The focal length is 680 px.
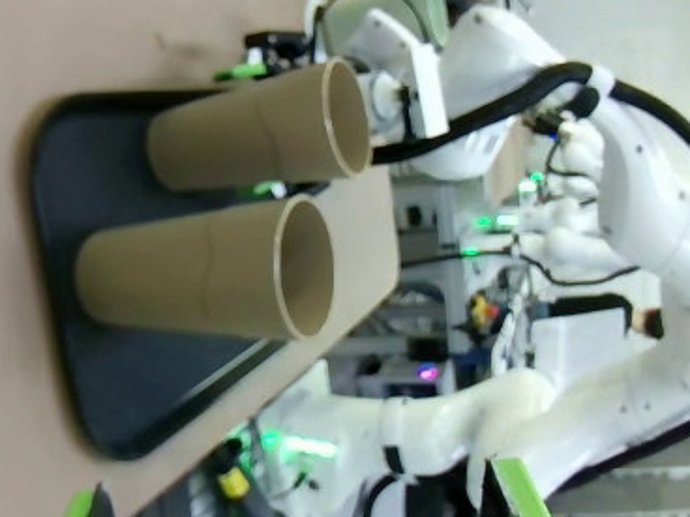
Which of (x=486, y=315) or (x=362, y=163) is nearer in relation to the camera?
(x=362, y=163)

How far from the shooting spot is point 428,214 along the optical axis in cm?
251.0

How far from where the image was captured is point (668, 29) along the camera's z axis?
14.086 feet

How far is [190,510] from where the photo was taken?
759 millimetres

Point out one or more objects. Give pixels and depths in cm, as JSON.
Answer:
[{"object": "tray", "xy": [62, 268], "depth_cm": 41.8}]

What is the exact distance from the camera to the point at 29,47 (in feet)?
1.30

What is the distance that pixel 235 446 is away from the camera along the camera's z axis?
2.705ft

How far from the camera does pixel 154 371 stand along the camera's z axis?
509mm

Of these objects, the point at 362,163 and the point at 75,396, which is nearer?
the point at 75,396

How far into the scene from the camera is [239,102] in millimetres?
472

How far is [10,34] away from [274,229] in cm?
21.3

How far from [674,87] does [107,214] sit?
480.0 centimetres

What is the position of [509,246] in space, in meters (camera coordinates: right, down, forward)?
(0.579, -0.040, 2.368)

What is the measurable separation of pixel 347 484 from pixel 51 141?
0.73 metres

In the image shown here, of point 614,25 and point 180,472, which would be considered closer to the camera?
point 180,472

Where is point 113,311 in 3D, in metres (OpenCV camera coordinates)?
(-0.149, 0.035, 0.425)

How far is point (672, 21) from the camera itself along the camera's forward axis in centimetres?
427.4

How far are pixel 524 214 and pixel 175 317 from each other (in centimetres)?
251.3
